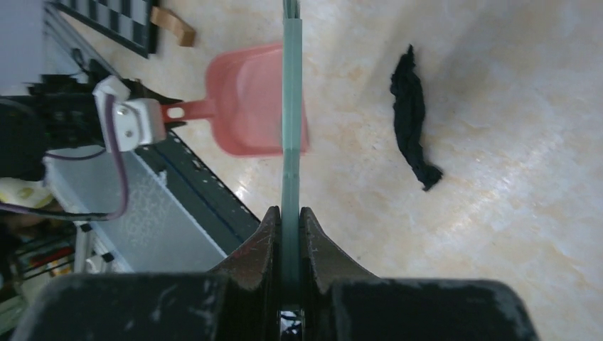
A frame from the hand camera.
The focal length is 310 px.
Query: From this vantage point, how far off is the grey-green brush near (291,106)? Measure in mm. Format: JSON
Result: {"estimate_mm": 158}
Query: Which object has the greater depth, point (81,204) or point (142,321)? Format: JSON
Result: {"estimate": "point (81,204)"}
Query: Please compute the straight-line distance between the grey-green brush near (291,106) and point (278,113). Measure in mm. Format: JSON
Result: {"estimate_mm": 261}
